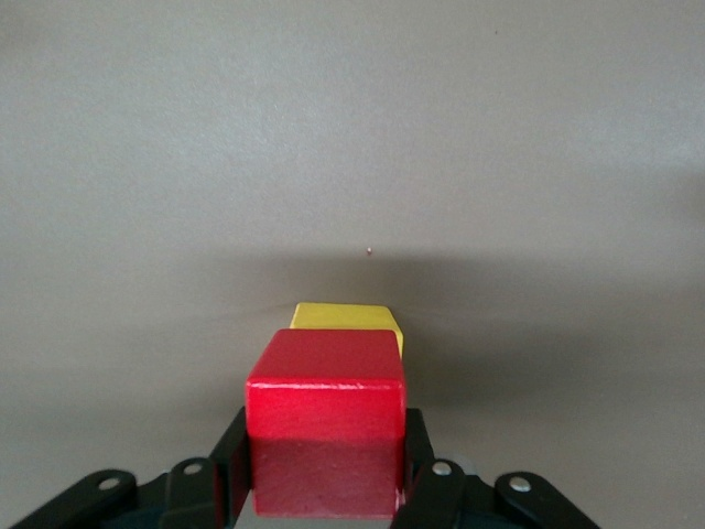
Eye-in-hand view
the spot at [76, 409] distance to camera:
23.2 cm
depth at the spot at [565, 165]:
22.8 cm
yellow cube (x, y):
[347, 320]
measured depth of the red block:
13.5 cm
